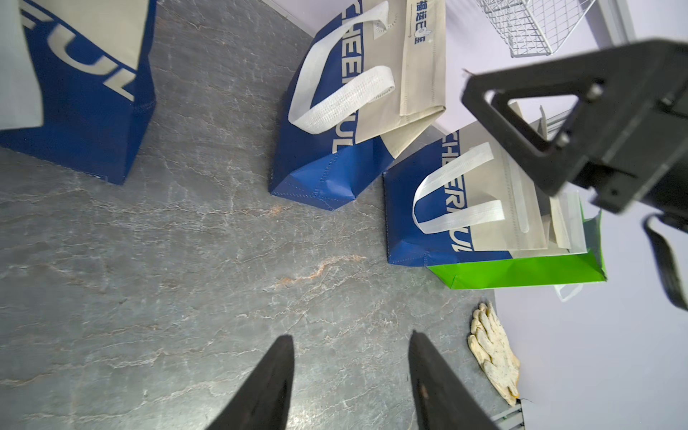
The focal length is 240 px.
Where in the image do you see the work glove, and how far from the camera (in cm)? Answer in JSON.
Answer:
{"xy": [493, 357], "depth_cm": 60.9}

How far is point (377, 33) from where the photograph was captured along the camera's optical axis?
256mm

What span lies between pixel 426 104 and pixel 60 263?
1.190 feet

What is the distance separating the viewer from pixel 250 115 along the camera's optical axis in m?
0.379

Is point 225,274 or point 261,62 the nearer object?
point 225,274

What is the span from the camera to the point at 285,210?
0.379m

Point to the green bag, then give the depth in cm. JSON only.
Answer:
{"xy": [521, 268], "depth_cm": 43.1}

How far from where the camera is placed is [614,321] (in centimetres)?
56.5

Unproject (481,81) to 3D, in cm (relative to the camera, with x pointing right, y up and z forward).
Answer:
(7.5, 6.8, 13.5)

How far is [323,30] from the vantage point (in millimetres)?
319

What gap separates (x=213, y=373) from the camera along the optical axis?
280 mm

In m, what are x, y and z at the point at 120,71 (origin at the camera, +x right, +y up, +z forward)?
(-0.136, 0.079, 0.144)

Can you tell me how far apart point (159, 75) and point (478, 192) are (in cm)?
46.2

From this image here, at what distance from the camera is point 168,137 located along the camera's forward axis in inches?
12.02

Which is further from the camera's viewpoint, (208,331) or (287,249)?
(287,249)

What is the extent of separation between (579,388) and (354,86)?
83.7 cm

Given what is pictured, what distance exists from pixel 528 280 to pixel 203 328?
51.7 cm

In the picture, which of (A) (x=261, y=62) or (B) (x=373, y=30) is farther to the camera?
(A) (x=261, y=62)

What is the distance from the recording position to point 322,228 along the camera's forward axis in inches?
16.21
